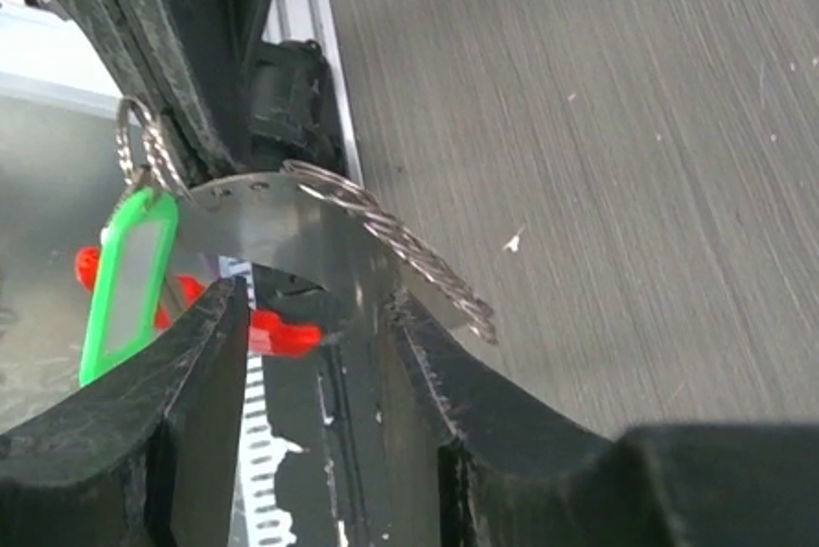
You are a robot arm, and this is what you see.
Fingertips to the green tag near [142, 229]: how far, in millimeters? No need to be exact.
approx 36 mm
